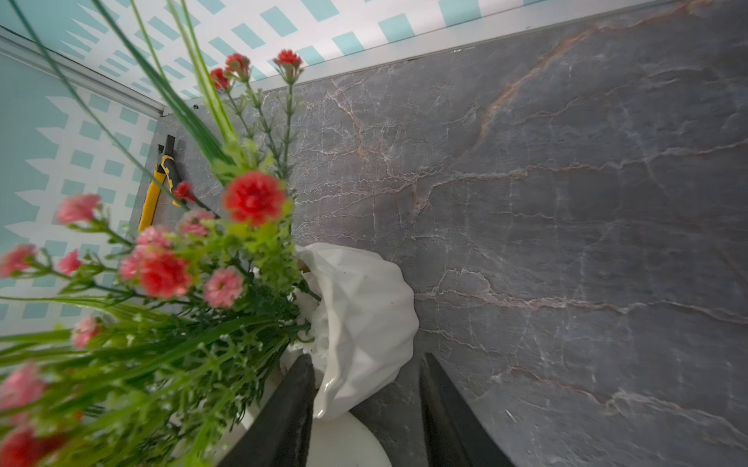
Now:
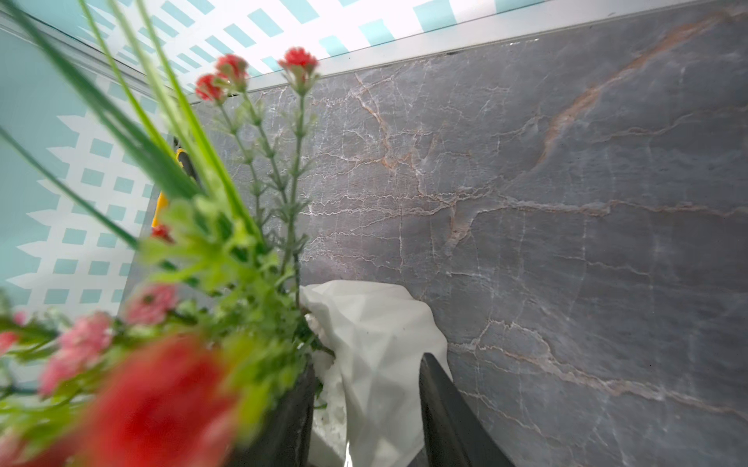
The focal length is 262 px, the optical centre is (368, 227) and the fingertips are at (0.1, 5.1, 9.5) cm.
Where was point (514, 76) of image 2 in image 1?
[457, 76]
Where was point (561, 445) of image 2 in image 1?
[500, 356]
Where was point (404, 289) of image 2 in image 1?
[378, 254]
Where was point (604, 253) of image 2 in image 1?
[524, 205]
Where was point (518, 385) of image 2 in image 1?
[468, 317]
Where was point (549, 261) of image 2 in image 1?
[487, 217]
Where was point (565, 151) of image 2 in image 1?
[495, 132]
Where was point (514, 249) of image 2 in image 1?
[461, 211]
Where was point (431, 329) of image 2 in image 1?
[401, 281]
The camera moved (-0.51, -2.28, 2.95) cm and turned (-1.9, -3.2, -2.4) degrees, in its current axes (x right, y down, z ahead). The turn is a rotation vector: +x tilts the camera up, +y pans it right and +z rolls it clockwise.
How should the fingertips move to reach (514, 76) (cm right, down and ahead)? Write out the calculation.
In image 1: (457, 76)
Lens distortion: small
Corrected for the turn = (457, 76) rotated by (1.9, 3.2, 2.4) degrees = (482, 65)
Parallax in x = 482 - 514 = -32 px
Pixels from centre = 482 - 368 = 114 px
Depth = (focal length * move right - pixels from centre * move ahead) / parallax = (262 * (-0.51) - 114 * 2.95) / (-32) = (-133.62 - 336.3) / (-32) = -469.92 / (-32) = 14.7 cm
Right of the camera ≈ 8.2 cm
Down from the camera ≈ -7.9 cm
From the fingertips = (right, down, depth) - fingertips = (8.2, -7.9, 14.7) - (0.1, 5.1, 9.5) = (8.1, -13.0, 5.2) cm
Is that point where the fingertips would close? no
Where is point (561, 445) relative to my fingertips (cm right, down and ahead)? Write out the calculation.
In image 1: (500, 356)
Lens distortion: small
Corrected for the turn = (500, 356) rotated by (1.9, 3.2, 2.4) degrees = (511, 355)
Parallax in y = 355 - 445 = -90 px
Pixels from centre = 355 - 227 = 128 px
Depth = (focal length * move down - pixels from centre * move ahead) / parallax = (262 * (-2.28) - 128 * 2.95) / (-90) = (-597.36 - 377.6) / (-90) = -974.96 / (-90) = 10.8 cm
Right of the camera ≈ 8.0 cm
Down from the camera ≈ 8.4 cm
From the fingertips = (right, down, depth) - fingertips = (8.0, 8.4, 10.8) - (0.1, 5.1, 9.5) = (7.9, 3.3, 1.3) cm
Is that point where the fingertips would close? no
